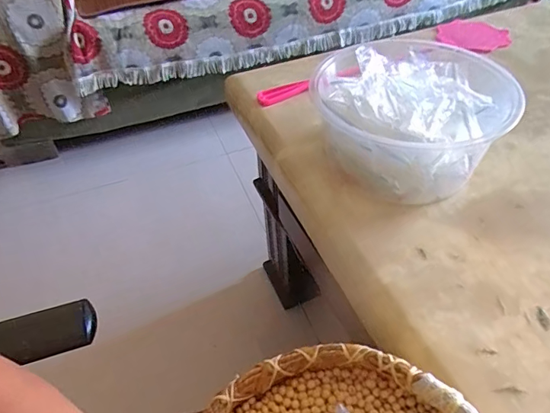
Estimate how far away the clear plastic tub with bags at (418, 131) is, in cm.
50.9
